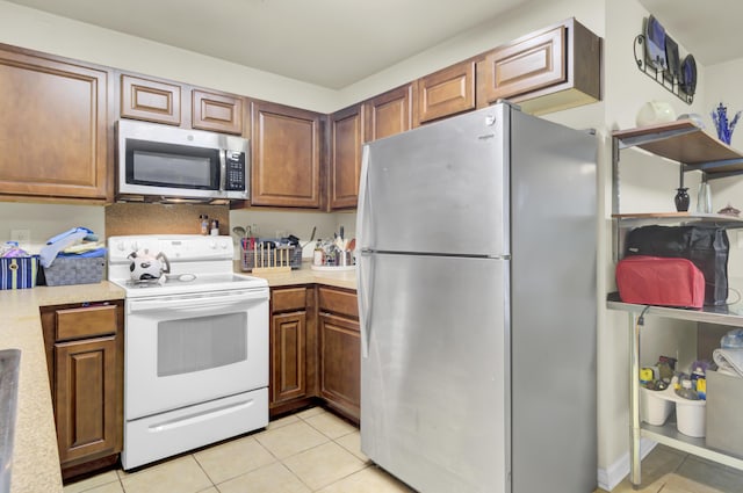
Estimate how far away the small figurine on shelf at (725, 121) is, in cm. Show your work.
Opposite edges: (740, 111), (727, 145)
Physical size ≈ 21.2 cm
Size in pixels = √((740 - 727)² + (145 - 111)²) = 36 px
Focal length ≈ 430 px
Depth = focal length × physical size / size in pixels = 430 × 21.2 / 36 = 253.2 cm
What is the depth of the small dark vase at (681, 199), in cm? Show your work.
Opposite edges: (682, 186), (682, 212)
Physical size ≈ 13.5 cm
Size in pixels = 212 - 186 = 26 px
Depth = focal length × physical size / size in pixels = 430 × 13.5 / 26 = 223.3 cm
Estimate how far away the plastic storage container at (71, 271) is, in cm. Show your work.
Opposite edges: (43, 271), (105, 269)
Physical size ≈ 34.3 cm
Size in pixels = √((105 - 43)² + (271 - 269)²) = 62 px
Depth = focal length × physical size / size in pixels = 430 × 34.3 / 62 = 237.9 cm
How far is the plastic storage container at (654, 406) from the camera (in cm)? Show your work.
Opposite edges: (656, 391), (656, 426)
Physical size ≈ 17.3 cm
Size in pixels = 426 - 391 = 35 px
Depth = focal length × physical size / size in pixels = 430 × 17.3 / 35 = 212.5 cm
